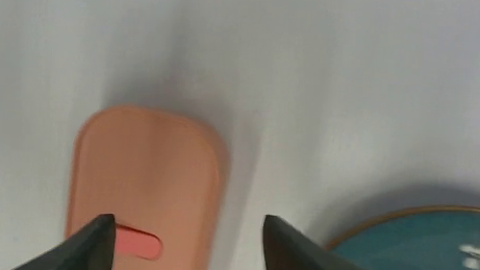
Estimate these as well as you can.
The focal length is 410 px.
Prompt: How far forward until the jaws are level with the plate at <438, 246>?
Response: 0.051 m

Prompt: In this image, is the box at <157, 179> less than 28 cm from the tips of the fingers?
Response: Yep

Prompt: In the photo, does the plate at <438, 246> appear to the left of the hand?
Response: Nope

